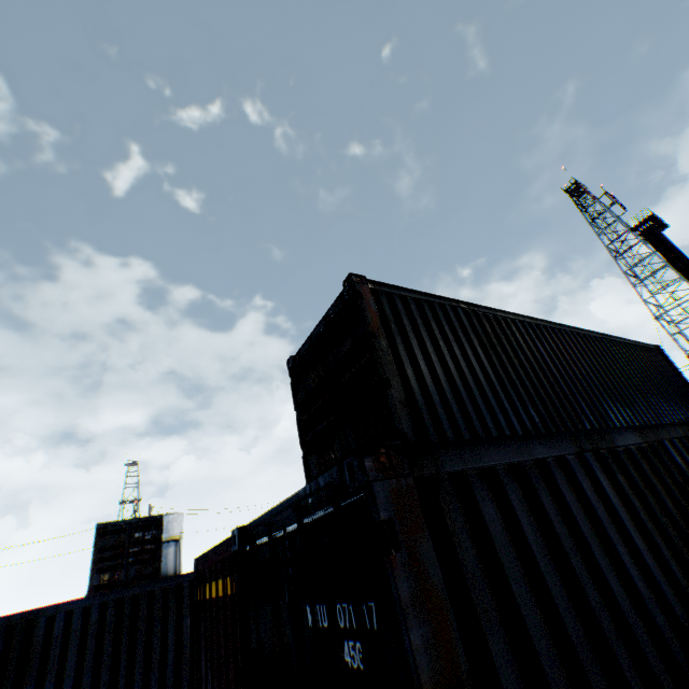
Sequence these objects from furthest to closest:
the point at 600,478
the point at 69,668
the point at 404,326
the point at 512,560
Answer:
the point at 69,668, the point at 404,326, the point at 600,478, the point at 512,560

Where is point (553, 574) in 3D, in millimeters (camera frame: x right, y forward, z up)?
(1224, 2014, -1343)

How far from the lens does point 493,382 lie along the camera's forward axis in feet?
17.9

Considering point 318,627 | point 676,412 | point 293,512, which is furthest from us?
point 676,412

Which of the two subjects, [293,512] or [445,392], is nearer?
[293,512]

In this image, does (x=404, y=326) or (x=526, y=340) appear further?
(x=526, y=340)

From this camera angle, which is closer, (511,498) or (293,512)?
(511,498)

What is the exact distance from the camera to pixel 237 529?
3389mm

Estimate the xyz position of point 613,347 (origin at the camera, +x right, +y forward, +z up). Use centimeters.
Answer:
(722, 927, -7)

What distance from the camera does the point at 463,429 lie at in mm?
4520

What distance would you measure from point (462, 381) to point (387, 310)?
1.54m

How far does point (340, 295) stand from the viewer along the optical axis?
5332 mm

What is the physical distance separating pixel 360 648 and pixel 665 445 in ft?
13.4

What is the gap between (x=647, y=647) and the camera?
205 cm

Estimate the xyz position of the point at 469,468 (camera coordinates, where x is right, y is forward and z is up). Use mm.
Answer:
(776, 2133, -770)

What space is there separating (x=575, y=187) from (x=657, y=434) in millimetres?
52348

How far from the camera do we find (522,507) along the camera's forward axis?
219 centimetres

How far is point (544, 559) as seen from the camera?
80.4 inches

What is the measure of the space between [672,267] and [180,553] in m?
67.5

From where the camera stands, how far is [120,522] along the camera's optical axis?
15.4 meters

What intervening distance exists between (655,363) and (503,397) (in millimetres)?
8458

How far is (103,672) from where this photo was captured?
6.98m

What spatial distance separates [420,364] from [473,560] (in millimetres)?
3165
